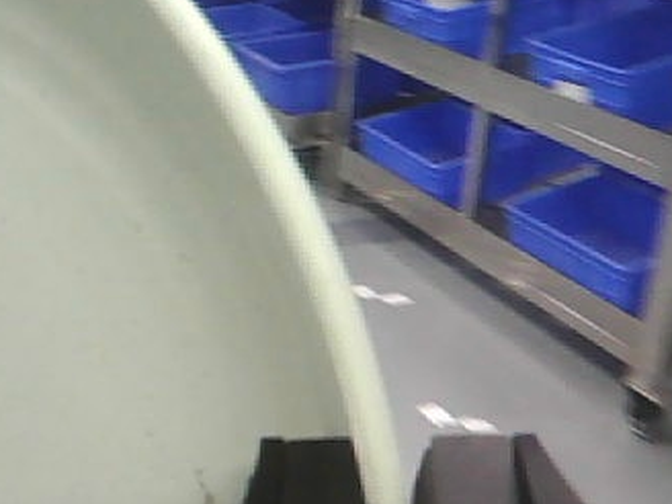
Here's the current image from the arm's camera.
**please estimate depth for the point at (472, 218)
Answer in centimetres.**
248 cm

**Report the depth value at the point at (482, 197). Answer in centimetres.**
249 cm

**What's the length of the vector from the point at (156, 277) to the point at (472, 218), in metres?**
2.37 m

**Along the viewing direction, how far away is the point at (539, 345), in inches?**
93 in

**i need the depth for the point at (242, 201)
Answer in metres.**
0.12 m

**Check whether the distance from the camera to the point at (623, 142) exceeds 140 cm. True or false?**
true

